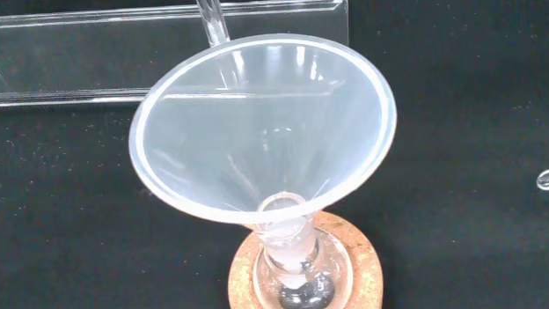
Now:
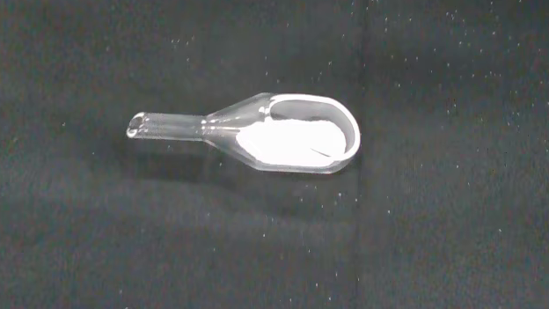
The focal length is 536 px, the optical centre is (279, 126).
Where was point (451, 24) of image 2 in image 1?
out of view
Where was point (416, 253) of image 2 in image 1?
out of view
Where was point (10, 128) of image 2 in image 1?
[436, 202]
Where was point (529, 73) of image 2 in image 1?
out of view
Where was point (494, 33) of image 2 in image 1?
out of view
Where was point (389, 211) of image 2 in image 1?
out of view
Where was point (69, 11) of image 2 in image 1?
[419, 102]
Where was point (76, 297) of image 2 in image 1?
out of view
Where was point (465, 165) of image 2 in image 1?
out of view
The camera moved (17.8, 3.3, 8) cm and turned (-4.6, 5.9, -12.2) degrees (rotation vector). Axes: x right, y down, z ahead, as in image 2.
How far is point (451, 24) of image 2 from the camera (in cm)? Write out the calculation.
In image 1: out of view, so can't triangulate
Depth ~ 31.7 cm
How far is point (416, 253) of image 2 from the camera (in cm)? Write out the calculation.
In image 1: out of view, so can't triangulate
Depth ~ 23.6 cm
